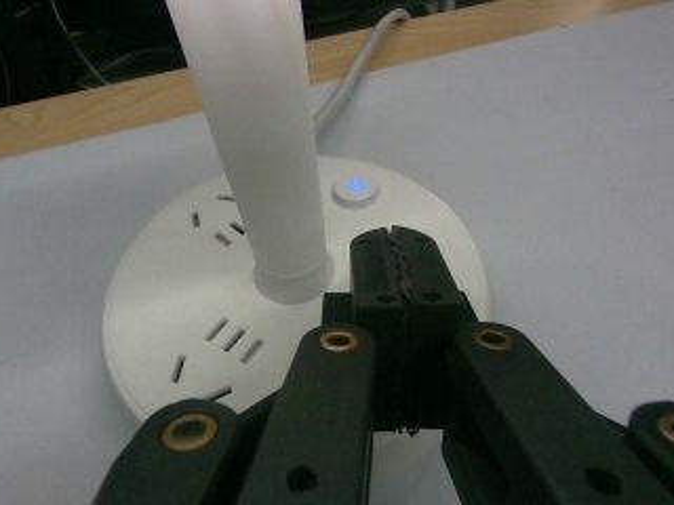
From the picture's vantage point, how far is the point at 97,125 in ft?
0.960

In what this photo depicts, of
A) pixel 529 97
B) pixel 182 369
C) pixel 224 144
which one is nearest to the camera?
pixel 224 144

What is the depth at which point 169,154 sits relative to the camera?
23.3 centimetres

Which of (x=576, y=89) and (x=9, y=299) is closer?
(x=9, y=299)

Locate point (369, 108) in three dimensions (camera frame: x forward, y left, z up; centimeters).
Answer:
(25.1, -1.8, 7.9)

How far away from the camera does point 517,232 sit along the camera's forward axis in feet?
0.611

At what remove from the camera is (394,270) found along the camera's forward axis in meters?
0.090

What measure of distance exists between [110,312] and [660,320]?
0.596 feet

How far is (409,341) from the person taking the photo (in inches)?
3.12

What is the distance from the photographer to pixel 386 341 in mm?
79

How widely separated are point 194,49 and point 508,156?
0.572ft

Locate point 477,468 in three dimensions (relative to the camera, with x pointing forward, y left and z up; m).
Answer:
(0.069, -0.021, -0.033)

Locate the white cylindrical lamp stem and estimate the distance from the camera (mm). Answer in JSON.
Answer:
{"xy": [258, 135], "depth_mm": 93}

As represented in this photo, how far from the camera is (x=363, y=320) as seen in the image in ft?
0.260

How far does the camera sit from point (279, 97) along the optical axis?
88 mm

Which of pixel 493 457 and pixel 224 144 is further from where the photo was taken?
pixel 224 144

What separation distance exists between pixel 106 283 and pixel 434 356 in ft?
0.491

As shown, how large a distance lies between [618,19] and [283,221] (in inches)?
12.31
